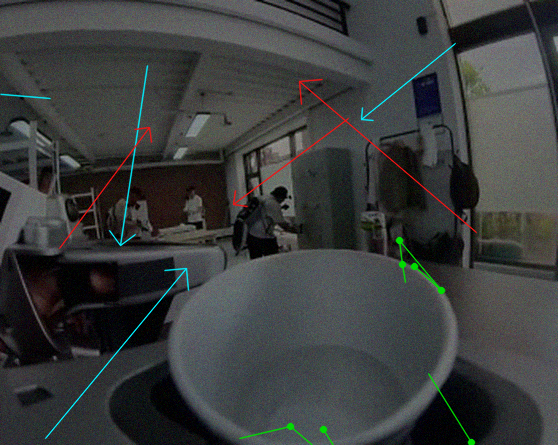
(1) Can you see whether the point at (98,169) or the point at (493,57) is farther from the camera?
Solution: The point at (98,169)
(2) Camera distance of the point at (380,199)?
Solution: 2.32 meters
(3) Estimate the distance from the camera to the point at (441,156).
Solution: 2.03 meters
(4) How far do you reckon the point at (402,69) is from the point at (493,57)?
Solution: 1.01 meters
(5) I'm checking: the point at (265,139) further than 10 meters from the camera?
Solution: No
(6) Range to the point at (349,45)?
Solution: 2.32 meters
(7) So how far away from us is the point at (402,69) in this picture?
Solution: 2.19 meters
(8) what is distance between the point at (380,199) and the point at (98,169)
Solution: 6.92 meters
